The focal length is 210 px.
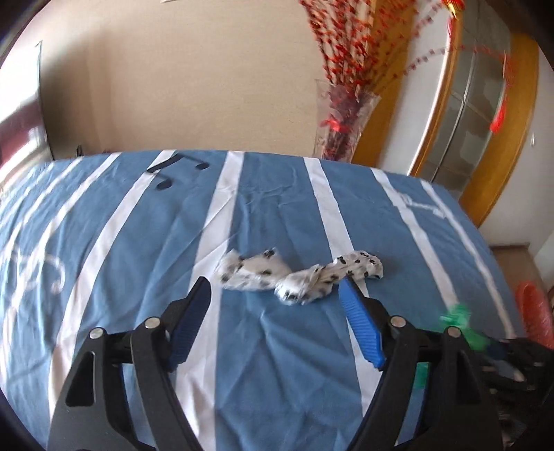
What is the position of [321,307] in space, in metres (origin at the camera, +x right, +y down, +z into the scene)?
(0.038, 0.066, 0.164)

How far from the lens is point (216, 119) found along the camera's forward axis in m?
0.642

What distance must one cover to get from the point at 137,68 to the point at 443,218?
3.117 feet

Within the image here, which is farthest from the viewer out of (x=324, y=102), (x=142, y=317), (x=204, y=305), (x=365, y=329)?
(x=324, y=102)

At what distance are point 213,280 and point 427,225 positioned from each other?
11.92 inches

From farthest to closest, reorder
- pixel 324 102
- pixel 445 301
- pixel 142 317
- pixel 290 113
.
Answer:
pixel 290 113 → pixel 324 102 → pixel 445 301 → pixel 142 317

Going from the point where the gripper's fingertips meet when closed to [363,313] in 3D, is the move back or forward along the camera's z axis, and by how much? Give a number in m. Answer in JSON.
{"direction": "back", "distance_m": 0.050}

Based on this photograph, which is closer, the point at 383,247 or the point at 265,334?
the point at 265,334

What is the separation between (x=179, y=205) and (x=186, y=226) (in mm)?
39

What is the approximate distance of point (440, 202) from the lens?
32.7 centimetres

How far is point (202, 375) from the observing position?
11.3 centimetres

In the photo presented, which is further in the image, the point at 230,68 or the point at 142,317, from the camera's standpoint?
the point at 230,68

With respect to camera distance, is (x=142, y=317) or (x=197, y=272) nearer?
(x=142, y=317)

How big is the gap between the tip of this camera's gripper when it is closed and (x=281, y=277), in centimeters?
3.5

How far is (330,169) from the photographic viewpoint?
33.9 centimetres

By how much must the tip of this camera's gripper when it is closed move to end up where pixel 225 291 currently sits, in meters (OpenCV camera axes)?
(-0.040, 0.018, 0.034)

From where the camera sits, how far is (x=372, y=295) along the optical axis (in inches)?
6.89

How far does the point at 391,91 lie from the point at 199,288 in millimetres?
800

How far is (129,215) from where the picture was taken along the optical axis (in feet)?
0.692

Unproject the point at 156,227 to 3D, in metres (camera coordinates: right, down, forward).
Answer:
(-0.129, 0.000, 0.204)

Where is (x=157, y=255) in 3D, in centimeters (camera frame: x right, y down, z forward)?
(-11.2, 2.7, 17.9)

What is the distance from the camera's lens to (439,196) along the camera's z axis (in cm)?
34.4

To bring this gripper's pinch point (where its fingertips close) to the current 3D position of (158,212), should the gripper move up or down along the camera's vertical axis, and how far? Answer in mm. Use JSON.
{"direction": "up", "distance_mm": 51}

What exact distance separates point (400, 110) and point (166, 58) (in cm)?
84.5

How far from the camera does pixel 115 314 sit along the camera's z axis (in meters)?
0.129

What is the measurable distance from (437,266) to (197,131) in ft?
2.522

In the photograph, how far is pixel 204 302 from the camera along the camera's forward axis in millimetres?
98
